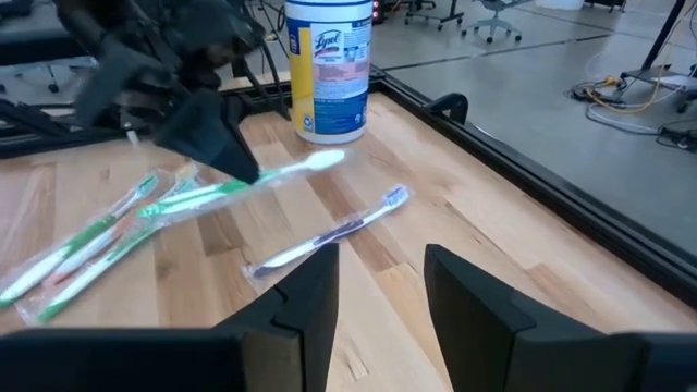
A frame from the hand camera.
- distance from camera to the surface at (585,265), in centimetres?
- ~33.2 centimetres
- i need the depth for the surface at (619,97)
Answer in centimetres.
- ~285.1 centimetres
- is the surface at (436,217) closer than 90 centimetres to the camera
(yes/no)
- Yes
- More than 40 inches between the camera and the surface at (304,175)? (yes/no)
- No
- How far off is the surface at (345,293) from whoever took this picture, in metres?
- ~0.304 metres
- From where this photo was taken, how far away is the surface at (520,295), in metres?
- ~0.072 metres
